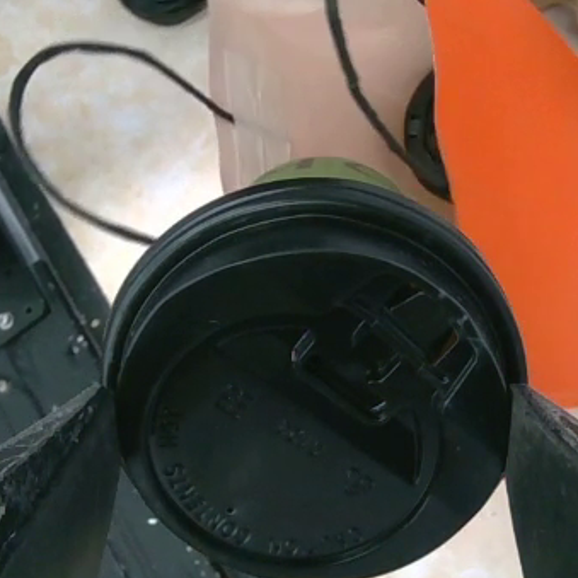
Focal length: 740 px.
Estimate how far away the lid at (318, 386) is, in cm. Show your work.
True span ≈ 8.0 cm
Edges: (273, 184), (361, 576)
Span in the image = √((361 − 273)² + (576 − 184)²) = 402 px
Depth = focal length × true span ÷ span in the image = 740 × 8.0 ÷ 402 = 14.7 cm
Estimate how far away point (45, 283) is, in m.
0.617
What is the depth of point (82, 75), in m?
0.657
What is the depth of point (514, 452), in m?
0.138
